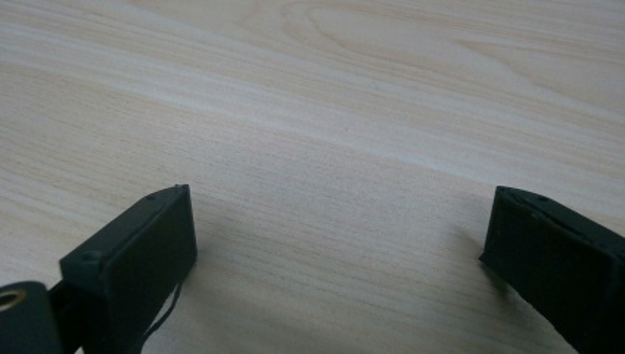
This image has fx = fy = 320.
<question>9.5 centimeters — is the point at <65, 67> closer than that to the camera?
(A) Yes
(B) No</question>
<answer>B</answer>
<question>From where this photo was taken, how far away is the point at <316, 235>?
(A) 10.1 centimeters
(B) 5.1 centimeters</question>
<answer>A</answer>
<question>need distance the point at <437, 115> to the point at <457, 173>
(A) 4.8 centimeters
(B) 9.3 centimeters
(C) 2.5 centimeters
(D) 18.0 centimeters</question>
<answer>C</answer>
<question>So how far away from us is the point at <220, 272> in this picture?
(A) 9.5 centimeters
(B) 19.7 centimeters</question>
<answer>A</answer>
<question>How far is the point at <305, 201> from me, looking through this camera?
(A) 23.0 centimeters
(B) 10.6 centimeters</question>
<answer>B</answer>
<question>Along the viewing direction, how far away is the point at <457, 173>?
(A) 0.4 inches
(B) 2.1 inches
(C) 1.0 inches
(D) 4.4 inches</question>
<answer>D</answer>
